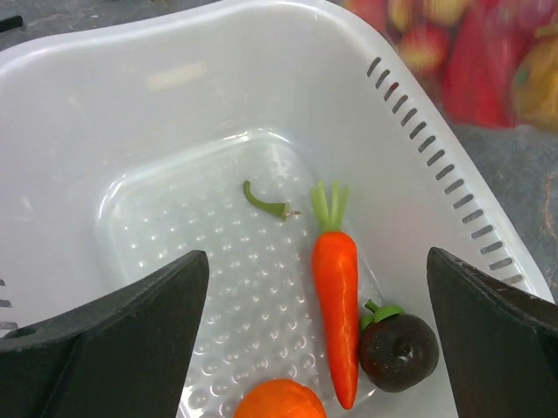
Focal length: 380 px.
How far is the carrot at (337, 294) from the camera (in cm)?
32.2
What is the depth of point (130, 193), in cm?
34.7
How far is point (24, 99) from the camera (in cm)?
22.2
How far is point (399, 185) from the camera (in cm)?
30.0
